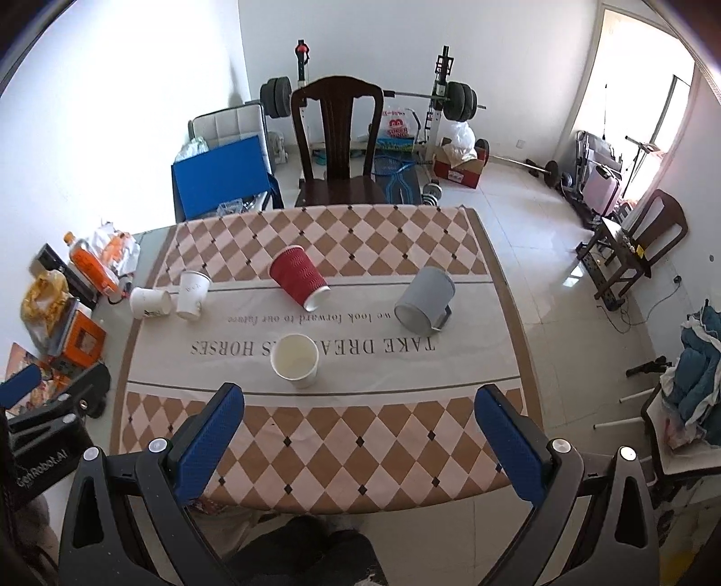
Question: Locate a red ribbed cup with one point.
Answer: [300, 277]

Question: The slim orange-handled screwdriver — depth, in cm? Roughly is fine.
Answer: not in this picture

Question: Is the surface at [466, 183] nearer to the camera than the surface at [151, 217], or the other way round?
Answer: the surface at [151, 217]

Question: Locate a grey mug and estimate the distance from the camera (cm).
Answer: [425, 299], 48 centimetres

Question: ok so the surface at [562, 180] and the surface at [262, 187], which one is further away from the camera in this shot
Answer: the surface at [562, 180]

